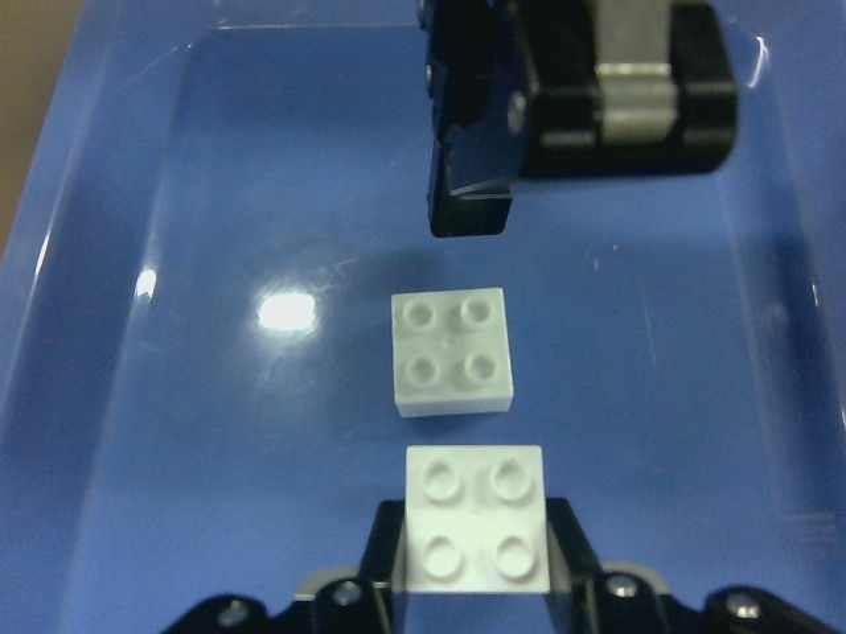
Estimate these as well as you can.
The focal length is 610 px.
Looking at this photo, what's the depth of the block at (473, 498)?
That's 14.2cm.
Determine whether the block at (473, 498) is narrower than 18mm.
no
